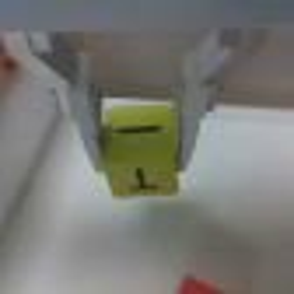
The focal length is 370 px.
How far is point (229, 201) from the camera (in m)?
0.242
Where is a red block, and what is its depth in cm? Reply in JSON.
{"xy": [190, 285], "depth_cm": 17.5}
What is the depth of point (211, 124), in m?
0.286
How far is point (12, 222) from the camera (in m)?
0.245
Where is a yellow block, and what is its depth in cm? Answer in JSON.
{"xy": [138, 152], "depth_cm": 20.9}
